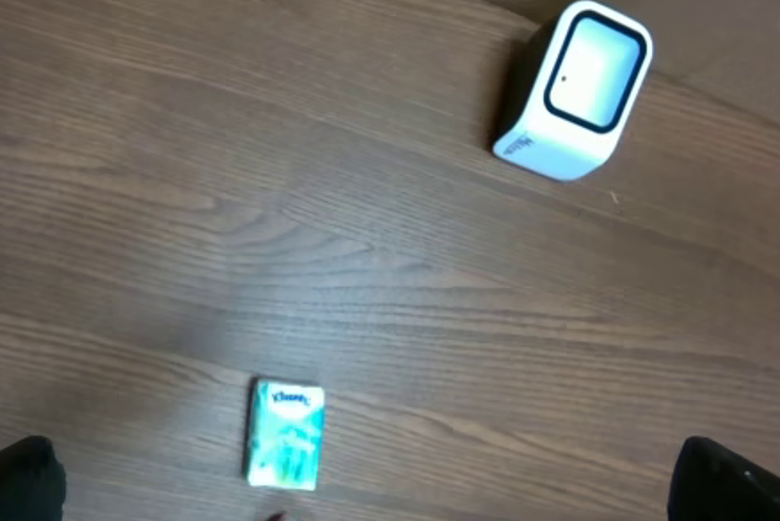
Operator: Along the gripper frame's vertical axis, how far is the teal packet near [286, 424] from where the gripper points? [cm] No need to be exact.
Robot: down: 21 cm
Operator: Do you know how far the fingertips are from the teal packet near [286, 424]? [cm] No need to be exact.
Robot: 34 cm
